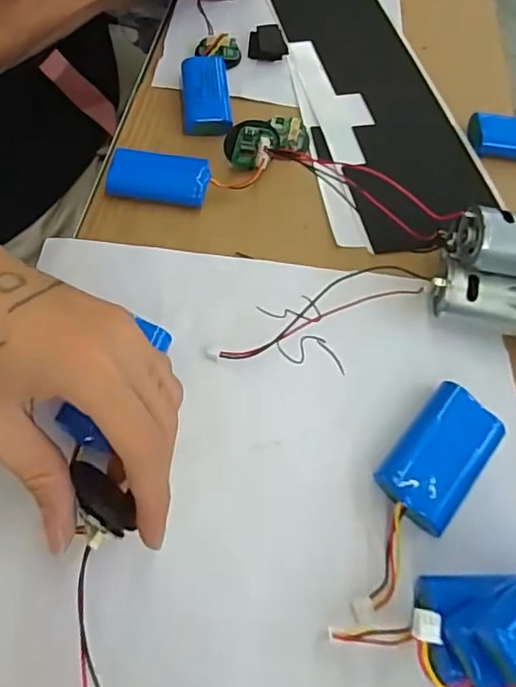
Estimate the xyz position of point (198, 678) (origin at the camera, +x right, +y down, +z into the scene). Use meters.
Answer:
(-0.030, 0.130, 0.279)

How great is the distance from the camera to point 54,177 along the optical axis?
0.515 metres

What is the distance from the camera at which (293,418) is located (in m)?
0.316

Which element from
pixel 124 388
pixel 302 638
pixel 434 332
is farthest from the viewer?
pixel 434 332

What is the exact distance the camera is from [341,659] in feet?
0.937

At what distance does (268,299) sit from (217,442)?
0.086m

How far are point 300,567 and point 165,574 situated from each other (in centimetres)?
6.3

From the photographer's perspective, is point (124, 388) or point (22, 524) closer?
point (124, 388)

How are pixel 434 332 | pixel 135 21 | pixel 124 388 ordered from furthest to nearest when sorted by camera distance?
pixel 135 21
pixel 434 332
pixel 124 388

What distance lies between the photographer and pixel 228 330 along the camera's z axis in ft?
1.059

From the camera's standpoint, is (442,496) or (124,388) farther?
(442,496)

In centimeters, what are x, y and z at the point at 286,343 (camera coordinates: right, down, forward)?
(1.3, -0.7, 32.5)

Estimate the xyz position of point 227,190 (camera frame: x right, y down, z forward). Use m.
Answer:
(-0.023, -0.109, 0.352)

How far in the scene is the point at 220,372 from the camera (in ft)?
1.036

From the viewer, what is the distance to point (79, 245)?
1.068ft

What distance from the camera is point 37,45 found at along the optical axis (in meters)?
0.377

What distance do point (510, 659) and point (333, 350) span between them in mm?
142

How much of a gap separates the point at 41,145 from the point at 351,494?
420mm

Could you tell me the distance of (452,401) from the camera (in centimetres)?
31.6

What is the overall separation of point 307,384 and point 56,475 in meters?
0.141

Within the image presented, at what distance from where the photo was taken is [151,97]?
0.379m

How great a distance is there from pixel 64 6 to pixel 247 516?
383mm
